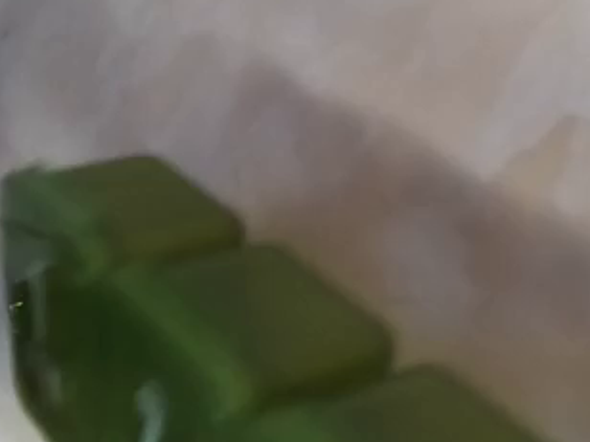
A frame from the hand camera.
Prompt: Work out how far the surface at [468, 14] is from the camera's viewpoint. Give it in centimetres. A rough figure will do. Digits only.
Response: 13

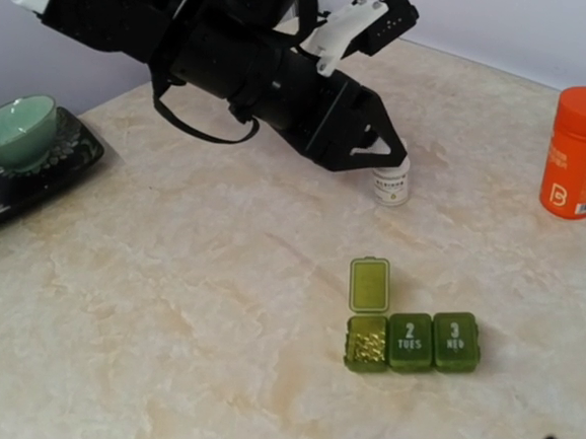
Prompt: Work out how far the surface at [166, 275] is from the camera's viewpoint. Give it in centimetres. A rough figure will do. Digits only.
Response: 45

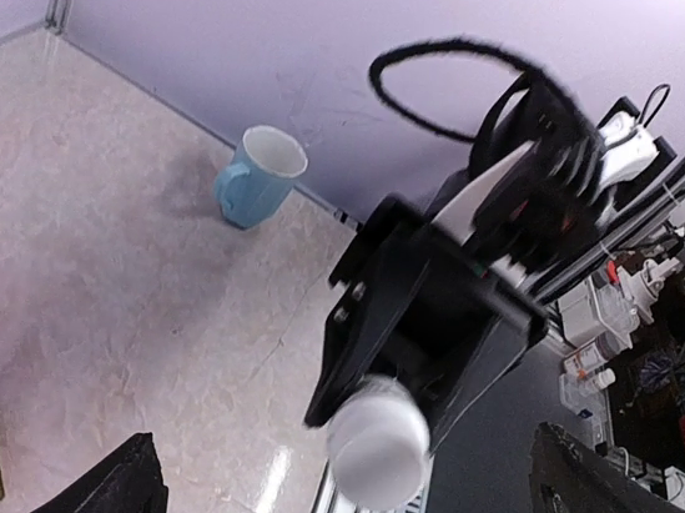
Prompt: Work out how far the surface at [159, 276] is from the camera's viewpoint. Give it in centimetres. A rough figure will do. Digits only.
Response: 45

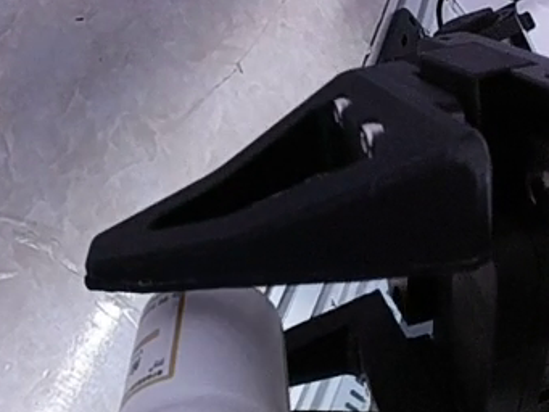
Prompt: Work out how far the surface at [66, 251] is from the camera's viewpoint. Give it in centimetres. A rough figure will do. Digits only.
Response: 29

